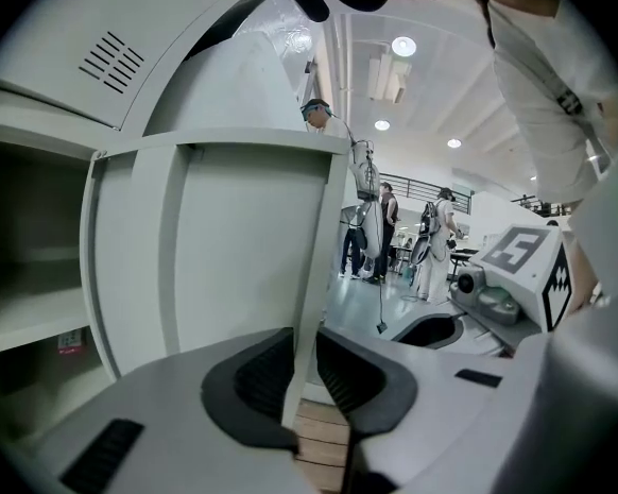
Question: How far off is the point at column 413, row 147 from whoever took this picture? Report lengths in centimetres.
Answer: The point at column 413, row 147 sits about 388.7 cm away.

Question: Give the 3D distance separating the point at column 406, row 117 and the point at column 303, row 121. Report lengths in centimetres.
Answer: Looks like 497.8 cm.

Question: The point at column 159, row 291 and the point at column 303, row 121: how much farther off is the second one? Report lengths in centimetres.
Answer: The gap is 39.8 cm.

